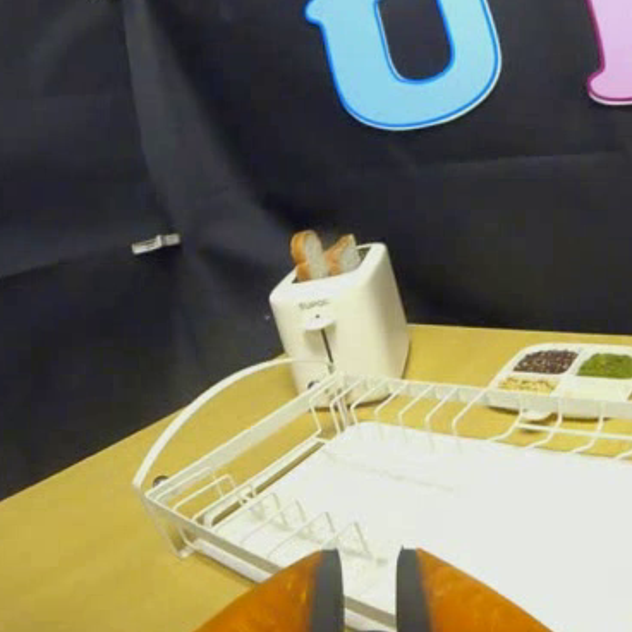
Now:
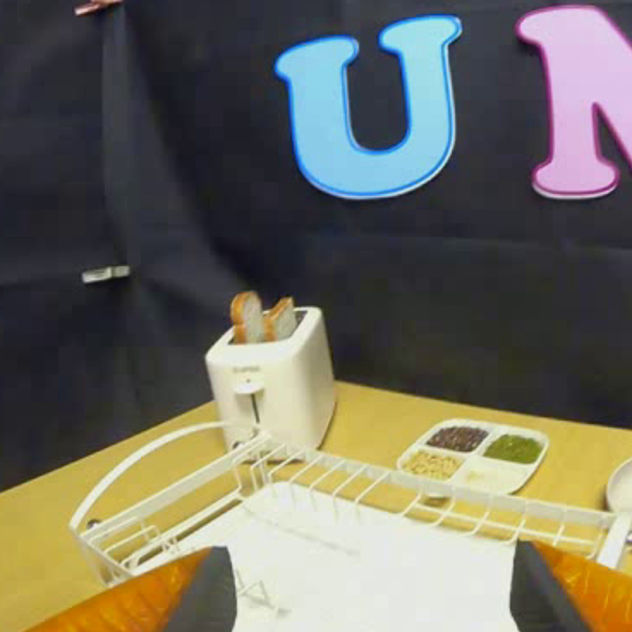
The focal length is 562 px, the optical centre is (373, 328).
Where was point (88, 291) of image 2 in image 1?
[138, 262]
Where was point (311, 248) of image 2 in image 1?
[366, 188]
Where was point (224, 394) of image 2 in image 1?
[291, 332]
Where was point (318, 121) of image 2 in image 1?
[357, 58]
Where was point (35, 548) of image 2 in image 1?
[102, 522]
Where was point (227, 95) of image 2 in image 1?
[258, 53]
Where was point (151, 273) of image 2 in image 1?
[203, 239]
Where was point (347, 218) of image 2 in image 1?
[400, 154]
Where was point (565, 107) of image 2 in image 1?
[609, 16]
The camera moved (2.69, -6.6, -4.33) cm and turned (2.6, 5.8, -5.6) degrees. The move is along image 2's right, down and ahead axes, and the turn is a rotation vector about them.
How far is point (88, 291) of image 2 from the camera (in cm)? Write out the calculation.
In image 1: (138, 262)
Lens distortion: too large to triangulate
Estimated depth ≈ 106.0 cm
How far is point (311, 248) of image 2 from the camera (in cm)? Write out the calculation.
In image 1: (366, 188)
Lens distortion: too large to triangulate
Estimated depth ≈ 92.1 cm
